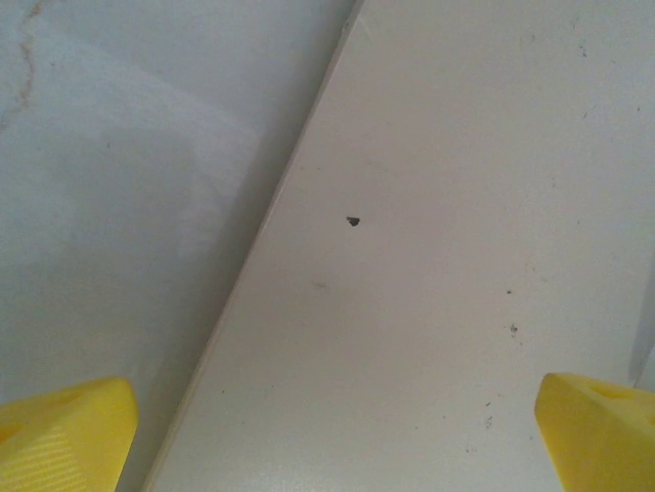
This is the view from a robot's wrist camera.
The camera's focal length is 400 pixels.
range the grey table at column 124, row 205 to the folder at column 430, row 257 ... 0.103 m
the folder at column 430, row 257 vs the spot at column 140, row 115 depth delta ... 0.047 m
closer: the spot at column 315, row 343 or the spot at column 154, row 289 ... The spot at column 154, row 289
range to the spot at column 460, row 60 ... 0.141 m
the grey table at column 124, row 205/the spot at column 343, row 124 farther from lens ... The spot at column 343, row 124
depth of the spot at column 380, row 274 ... 0.141 m
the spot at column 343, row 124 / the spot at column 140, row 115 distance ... 0.058 m
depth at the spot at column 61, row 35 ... 0.093 m
